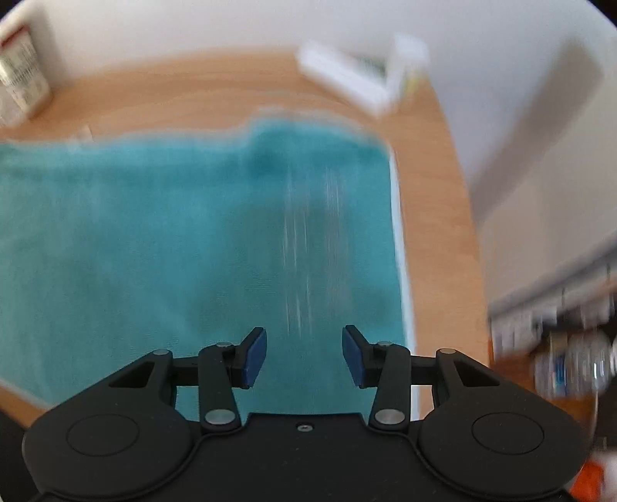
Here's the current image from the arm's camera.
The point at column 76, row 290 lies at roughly 0.20 meters from the camera.
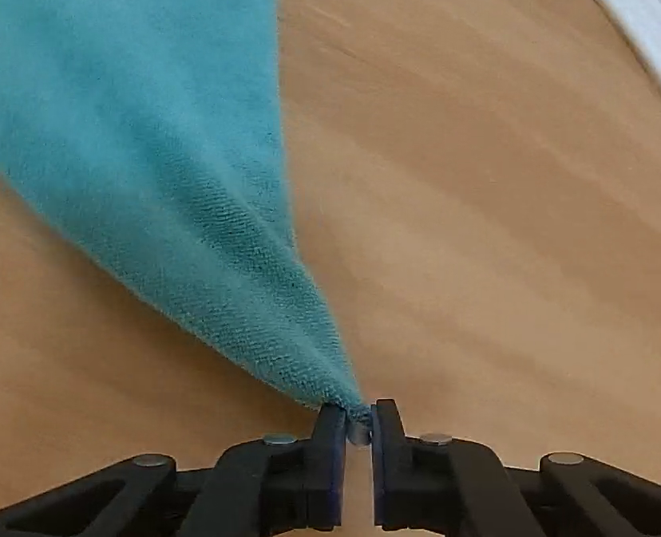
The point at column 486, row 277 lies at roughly 0.27 meters from the camera.
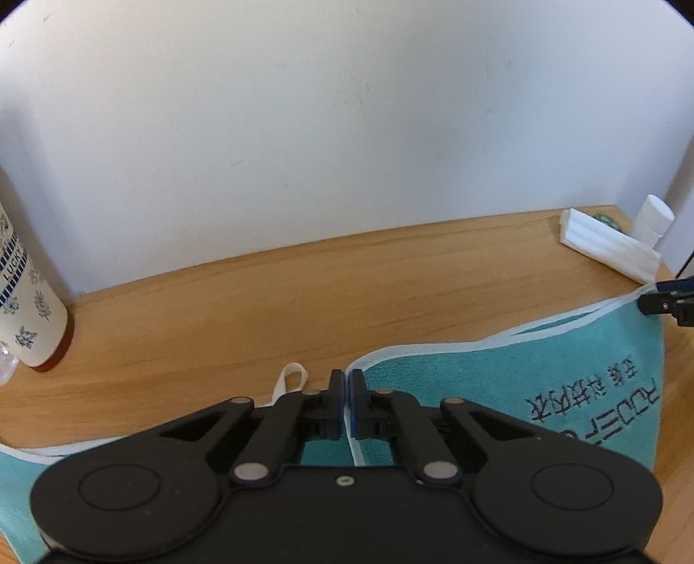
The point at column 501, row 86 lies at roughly 0.20 meters from the camera.
